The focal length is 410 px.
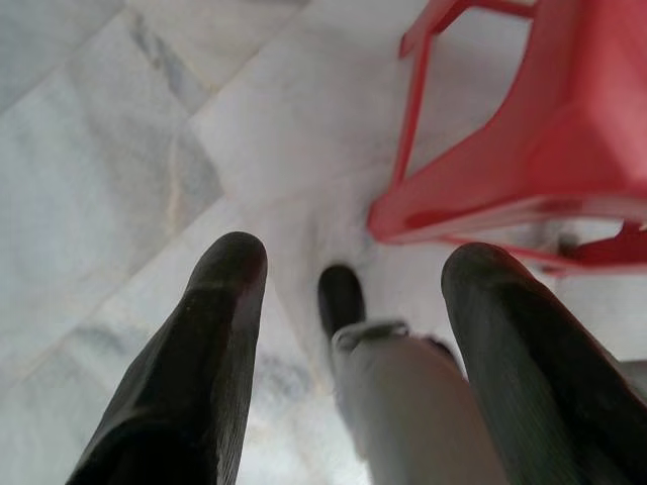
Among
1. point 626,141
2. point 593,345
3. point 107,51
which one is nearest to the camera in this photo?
point 593,345

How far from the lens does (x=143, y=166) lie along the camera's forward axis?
650 millimetres

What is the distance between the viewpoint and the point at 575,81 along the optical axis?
8.46 inches

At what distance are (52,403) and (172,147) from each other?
0.454m

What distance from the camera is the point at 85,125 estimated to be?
0.647 metres

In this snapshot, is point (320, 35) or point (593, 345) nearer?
point (593, 345)

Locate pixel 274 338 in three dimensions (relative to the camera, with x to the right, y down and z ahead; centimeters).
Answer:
(-8.0, 15.6, 66.0)

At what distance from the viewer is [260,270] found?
0.327ft

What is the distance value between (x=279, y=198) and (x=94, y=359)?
15.44 inches

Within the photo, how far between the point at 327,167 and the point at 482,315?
0.583m

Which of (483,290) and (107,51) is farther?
(107,51)

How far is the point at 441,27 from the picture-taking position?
530 millimetres

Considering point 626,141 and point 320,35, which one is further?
point 320,35

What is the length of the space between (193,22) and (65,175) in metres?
0.314

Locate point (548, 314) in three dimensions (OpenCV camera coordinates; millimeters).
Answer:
(38, 13, 70)

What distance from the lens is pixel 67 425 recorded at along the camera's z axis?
0.660m

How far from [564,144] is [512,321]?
7.42 inches

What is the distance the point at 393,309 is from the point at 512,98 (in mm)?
446

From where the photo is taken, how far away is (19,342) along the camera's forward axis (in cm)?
65.5

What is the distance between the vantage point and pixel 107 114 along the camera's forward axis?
0.647 meters

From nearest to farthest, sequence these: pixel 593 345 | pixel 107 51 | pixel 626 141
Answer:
pixel 593 345, pixel 626 141, pixel 107 51

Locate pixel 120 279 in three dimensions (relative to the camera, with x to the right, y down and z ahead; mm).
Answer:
(-324, 61, 655)

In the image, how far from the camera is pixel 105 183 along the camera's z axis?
25.62 inches
